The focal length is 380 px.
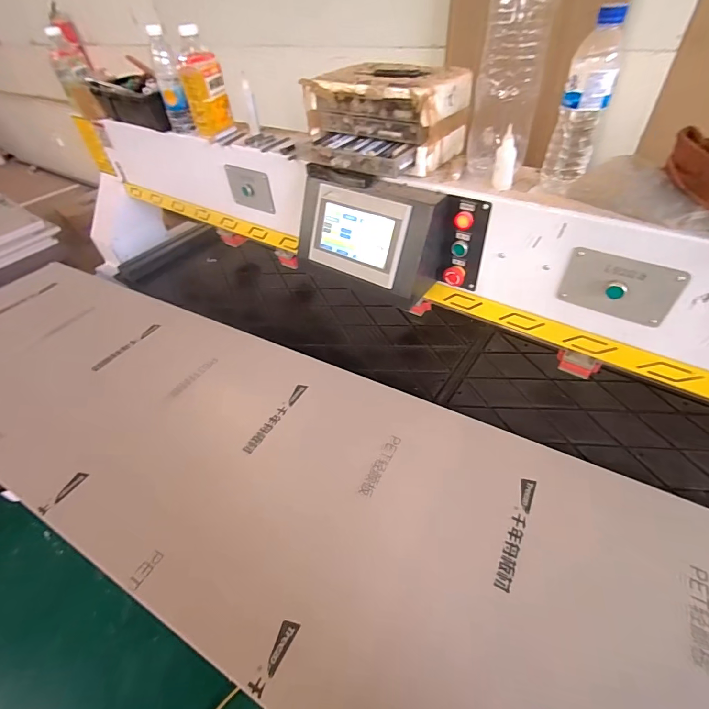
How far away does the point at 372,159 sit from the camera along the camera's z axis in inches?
26.17

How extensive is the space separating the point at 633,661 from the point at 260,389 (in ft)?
2.745

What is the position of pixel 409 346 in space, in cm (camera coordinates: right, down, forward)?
(15.6, -2.4, 107.0)

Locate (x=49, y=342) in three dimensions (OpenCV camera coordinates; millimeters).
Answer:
(-920, -35, 1148)

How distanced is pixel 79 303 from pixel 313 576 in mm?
1202

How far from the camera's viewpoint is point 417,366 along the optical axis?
3.322ft

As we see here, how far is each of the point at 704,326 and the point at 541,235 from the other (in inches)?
10.47

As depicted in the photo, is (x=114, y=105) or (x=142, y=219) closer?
(x=114, y=105)

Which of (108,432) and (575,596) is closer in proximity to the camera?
(575,596)

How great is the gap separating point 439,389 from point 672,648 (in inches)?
22.96

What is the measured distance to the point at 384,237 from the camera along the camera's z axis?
69.3 cm

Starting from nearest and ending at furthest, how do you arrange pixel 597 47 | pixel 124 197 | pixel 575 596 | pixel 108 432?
pixel 597 47, pixel 575 596, pixel 108 432, pixel 124 197

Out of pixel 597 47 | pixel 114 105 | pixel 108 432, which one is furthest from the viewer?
pixel 114 105

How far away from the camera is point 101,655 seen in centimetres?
134.7

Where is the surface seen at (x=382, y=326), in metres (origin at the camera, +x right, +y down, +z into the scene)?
(0.084, -0.081, 1.125)

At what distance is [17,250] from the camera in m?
1.830

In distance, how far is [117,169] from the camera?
132.4cm

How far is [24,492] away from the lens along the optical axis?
100.3 centimetres

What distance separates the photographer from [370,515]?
0.729 meters

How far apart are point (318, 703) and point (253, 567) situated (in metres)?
0.218

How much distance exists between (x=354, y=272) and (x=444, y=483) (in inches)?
17.67

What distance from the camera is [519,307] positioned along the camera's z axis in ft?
2.369

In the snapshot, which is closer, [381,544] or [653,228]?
[653,228]
